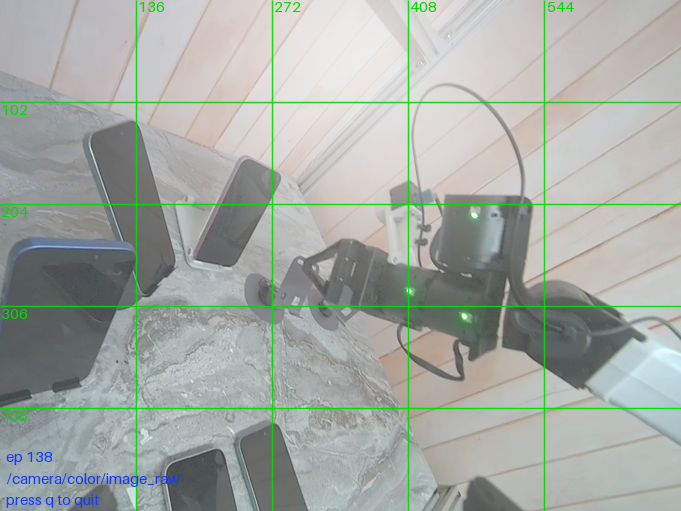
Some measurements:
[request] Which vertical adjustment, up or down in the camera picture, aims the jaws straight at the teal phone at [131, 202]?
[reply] Up
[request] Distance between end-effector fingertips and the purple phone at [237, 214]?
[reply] 0.414 m
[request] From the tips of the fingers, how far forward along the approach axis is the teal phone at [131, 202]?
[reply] 0.276 m
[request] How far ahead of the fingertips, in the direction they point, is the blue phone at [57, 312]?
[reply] 0.146 m
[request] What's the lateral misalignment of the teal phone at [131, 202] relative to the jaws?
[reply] Left: 0.145 m
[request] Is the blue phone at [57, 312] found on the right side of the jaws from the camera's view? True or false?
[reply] False
